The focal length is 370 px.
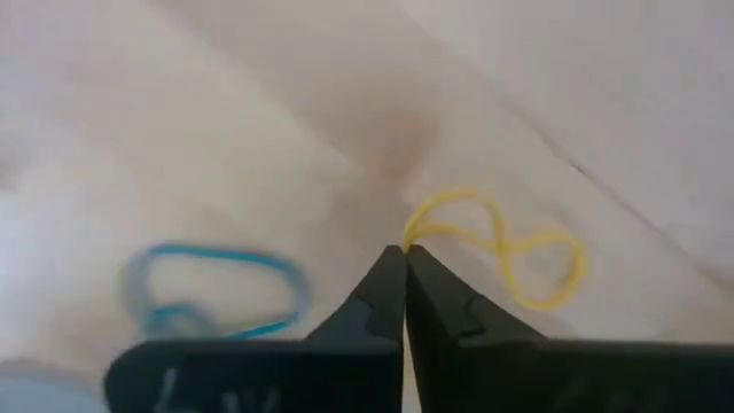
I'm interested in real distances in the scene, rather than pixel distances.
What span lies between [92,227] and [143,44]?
0.072 m

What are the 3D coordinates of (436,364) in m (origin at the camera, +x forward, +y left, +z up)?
(0.072, -0.014, -0.031)

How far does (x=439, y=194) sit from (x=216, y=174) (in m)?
0.079

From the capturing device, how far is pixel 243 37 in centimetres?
11.9

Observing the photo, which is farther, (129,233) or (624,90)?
(129,233)

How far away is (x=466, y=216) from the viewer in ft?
0.425

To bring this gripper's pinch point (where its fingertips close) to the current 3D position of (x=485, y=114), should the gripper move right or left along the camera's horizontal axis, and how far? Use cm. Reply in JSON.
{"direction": "right", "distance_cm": 2.8}

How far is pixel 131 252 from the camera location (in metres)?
0.142

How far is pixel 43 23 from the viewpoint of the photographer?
122 mm

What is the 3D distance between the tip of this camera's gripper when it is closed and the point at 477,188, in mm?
40

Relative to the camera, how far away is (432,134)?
0.404ft

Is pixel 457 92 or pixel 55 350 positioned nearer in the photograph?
pixel 457 92

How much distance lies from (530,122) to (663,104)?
1.60 inches

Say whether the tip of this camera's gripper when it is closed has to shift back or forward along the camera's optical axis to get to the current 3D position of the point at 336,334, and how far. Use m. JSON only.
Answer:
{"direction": "back", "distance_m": 0.049}

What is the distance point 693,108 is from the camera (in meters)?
0.115

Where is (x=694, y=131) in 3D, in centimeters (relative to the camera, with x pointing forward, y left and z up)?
(11.7, -10.4, 2.3)

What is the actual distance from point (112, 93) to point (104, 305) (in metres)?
0.085

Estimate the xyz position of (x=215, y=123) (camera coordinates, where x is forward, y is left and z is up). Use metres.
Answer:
(0.127, 0.051, 0.028)

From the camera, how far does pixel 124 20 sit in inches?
4.71

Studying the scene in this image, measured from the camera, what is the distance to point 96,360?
15.7 centimetres

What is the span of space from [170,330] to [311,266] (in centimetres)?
6.7

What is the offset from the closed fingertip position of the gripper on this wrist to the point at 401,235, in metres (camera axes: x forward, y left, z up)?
(0.024, -0.002, 0.007)

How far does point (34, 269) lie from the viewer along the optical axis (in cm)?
14.7

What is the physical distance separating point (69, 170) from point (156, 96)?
1.78 inches

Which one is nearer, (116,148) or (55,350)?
(116,148)
